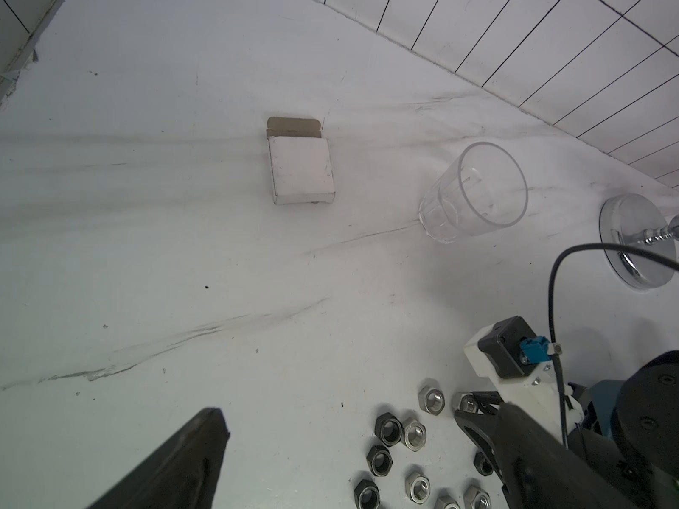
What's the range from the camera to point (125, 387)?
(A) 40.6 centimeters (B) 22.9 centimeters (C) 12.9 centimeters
(B)
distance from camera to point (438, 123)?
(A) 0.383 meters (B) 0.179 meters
(A)
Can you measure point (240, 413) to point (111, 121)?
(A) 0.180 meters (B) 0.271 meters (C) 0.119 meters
(B)
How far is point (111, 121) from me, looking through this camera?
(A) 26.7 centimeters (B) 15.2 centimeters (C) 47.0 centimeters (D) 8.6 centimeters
(A)
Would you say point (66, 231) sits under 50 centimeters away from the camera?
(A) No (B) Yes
(B)
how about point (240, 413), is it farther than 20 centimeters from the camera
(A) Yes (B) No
(A)
